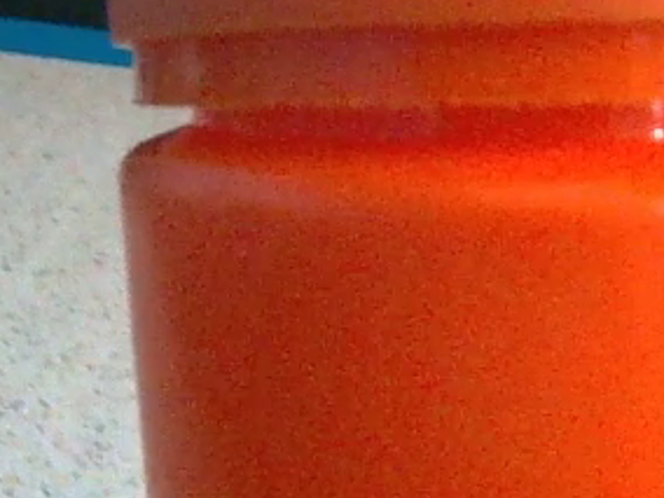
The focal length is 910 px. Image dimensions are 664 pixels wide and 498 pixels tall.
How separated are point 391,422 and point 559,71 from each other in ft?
0.069

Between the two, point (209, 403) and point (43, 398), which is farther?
point (43, 398)

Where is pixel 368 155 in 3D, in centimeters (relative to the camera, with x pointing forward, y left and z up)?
(5.0, -0.2, 0.5)

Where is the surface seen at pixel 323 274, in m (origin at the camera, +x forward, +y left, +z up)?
(0.049, 0.000, -0.001)

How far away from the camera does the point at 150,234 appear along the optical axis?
5.8 cm

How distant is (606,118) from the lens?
4.8cm

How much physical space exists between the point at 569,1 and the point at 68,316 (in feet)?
1.354

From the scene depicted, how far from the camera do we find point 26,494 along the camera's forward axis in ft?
1.169

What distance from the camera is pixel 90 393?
397mm

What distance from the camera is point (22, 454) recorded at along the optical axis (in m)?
0.371

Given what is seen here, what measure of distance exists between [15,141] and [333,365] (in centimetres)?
53.2

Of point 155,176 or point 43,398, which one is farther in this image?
point 43,398

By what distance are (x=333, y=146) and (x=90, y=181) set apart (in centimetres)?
48.6

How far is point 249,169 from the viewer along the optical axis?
0.170ft

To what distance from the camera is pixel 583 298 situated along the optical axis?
4.6 centimetres

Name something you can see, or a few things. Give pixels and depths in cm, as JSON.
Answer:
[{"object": "bottle", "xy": [522, 400], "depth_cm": 4.7}]

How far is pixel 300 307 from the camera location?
0.050m
